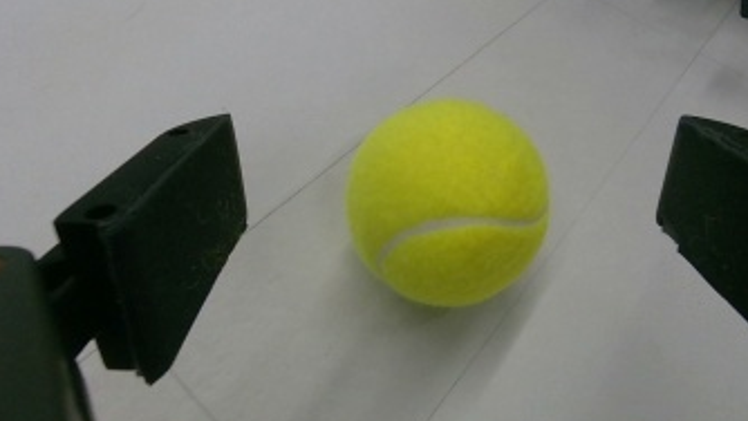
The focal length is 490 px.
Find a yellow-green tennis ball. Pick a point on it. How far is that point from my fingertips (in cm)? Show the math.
Where the fingertips would meet: at (442, 160), depth ≈ 10.8 cm
Yellow-green tennis ball: at (449, 193), depth ≈ 13.1 cm
Ahead = object depth - fingertip depth = 13.1 - 10.8 = 2.3 cm
Right of the fingertips ≈ 0.3 cm
Down from the fingertips ≈ 0.8 cm
Straight-line distance = √(ahead² + right² + down²) = √(2.3² + 0.3² + 0.8²) = 2.5 cm
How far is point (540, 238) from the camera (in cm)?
15.0
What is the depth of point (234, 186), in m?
0.09
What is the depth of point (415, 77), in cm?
24.4
